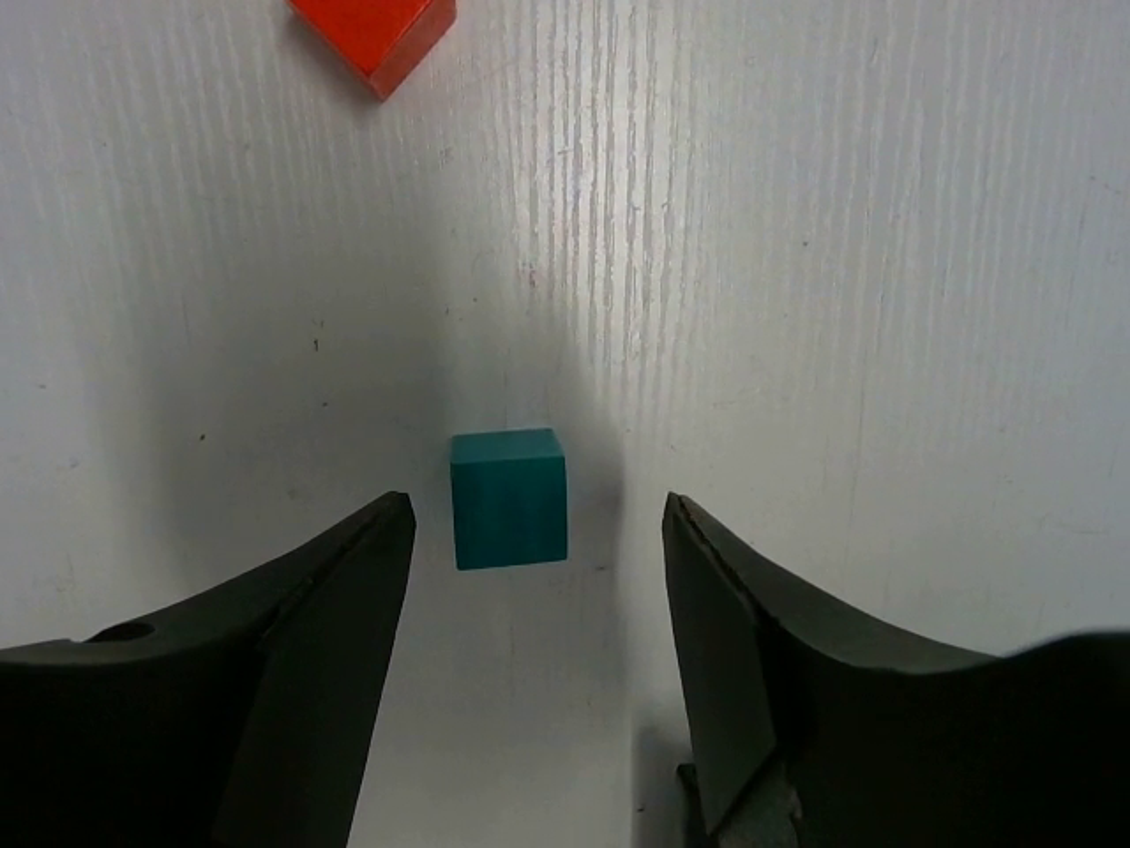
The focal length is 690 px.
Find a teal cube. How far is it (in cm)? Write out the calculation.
Position in the image: (509, 497)
Edge pixels: (506, 431), (513, 564)
Apparent span = √((513 - 506)² + (564 - 431)²) = 133 px
Physical span ≈ 3.1 cm
Depth = focal length × physical span / apparent span = 690 × 3.1 / 133 = 16.1 cm
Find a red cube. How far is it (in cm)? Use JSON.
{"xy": [373, 32], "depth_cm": 12.4}
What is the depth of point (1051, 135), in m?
0.170
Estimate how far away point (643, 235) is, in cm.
16.4
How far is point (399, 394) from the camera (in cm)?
16.7
